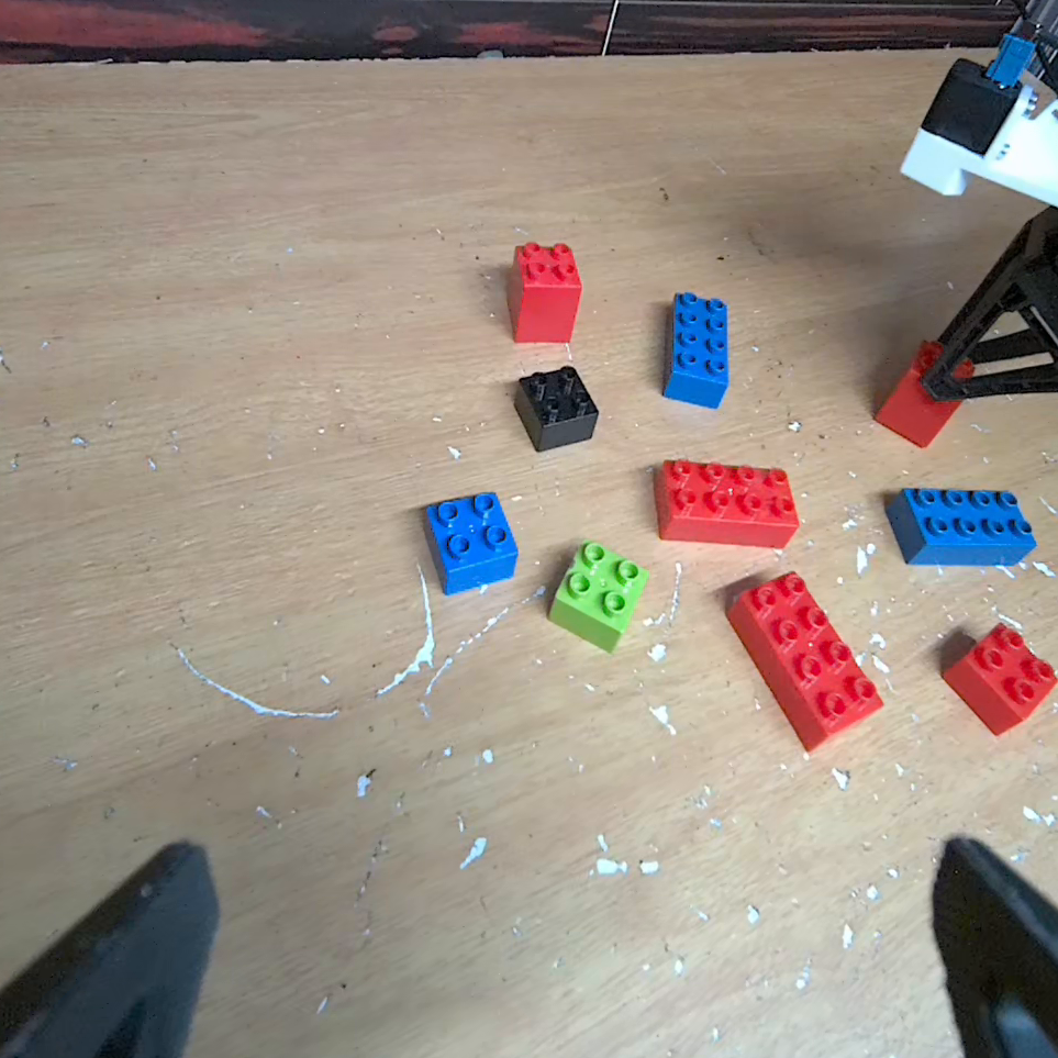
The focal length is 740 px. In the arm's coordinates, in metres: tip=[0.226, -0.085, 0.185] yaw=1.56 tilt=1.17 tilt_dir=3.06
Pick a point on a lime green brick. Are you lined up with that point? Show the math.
Lime green brick: at (600, 594)
Where the gripper would land if lowered vertically: (447, 1015)
Offset right in the image ≈ 0.050 m
Offset up in the image ≈ 0.133 m
Image right, in the arm's axes = (cos(yaw), sin(yaw)) = (cos(1.56), sin(1.56)) = (0.011, 1.000)
Image up, in the arm's axes = (-sin(yaw), cos(yaw)) = (-1.000, 0.011)
Move = offset right × image right + offset up × image up = 0.050 × (0.011, 1.000) + 0.133 × (-1.000, 0.011) = (-0.132, 0.051) m
Goal = tip + move = (0.226, -0.085) + (-0.132, 0.051) = (0.094, -0.034) m
Length of the move = √((-0.132)² + 0.051²) = 0.142 m
Lined up (within 0.02 m)? 0.142 ≥ 0.02, so no
